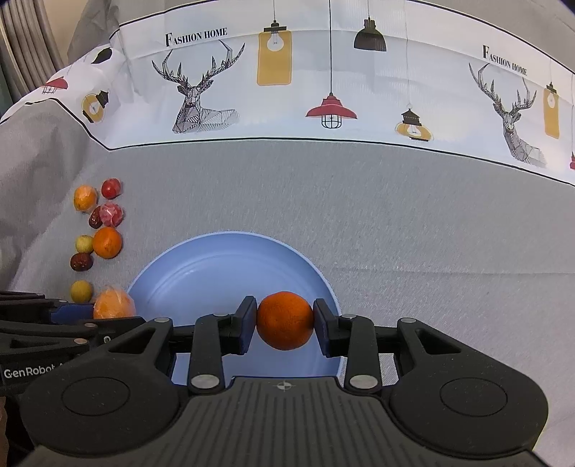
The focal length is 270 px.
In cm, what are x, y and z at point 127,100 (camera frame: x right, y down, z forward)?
(-33.7, -29.7, 44.0)

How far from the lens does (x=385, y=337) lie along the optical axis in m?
0.08

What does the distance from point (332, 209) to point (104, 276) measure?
27.7 cm

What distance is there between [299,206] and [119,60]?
51.6cm

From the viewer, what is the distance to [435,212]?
282 mm

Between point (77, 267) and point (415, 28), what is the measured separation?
24.91 inches

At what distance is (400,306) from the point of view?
0.22 m

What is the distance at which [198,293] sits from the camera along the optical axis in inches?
9.40

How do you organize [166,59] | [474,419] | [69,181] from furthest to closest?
[166,59], [69,181], [474,419]

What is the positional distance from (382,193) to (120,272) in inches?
12.56

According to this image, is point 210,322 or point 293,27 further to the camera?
point 293,27

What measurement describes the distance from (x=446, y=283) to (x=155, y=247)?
31.4cm

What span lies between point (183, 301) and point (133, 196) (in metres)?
0.19

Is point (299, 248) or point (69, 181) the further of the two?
point (69, 181)

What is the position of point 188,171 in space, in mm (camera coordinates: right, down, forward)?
(-136, -96, 350)

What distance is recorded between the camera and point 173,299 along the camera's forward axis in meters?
0.24

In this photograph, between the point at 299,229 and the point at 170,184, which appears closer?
the point at 299,229

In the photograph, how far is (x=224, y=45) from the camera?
39.1cm

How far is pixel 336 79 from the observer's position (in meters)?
0.39

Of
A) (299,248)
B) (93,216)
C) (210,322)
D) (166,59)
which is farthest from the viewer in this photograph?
(166,59)

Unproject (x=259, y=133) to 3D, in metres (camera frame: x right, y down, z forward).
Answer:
(-0.040, -0.163, 0.387)

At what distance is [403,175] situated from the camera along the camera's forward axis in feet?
1.05

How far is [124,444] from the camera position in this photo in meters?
0.03
